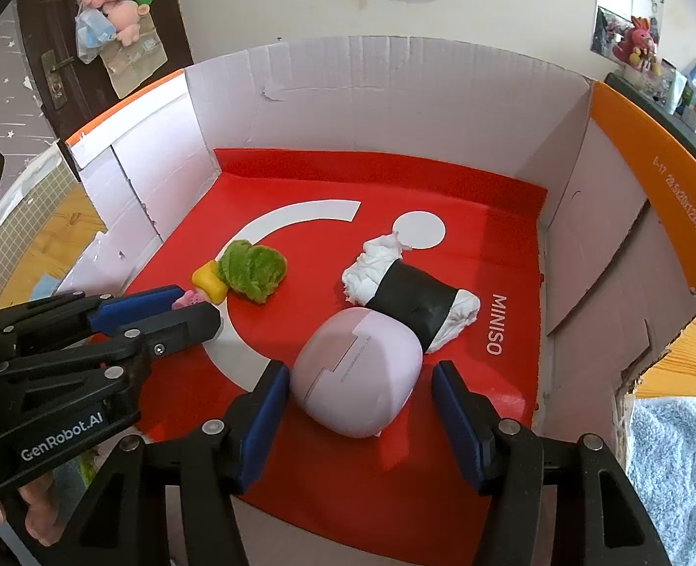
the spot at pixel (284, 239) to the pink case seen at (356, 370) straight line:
112 millimetres
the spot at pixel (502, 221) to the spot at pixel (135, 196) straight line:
252 millimetres
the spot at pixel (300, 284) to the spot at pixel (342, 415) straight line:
84 millimetres
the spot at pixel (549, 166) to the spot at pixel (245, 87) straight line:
206 millimetres
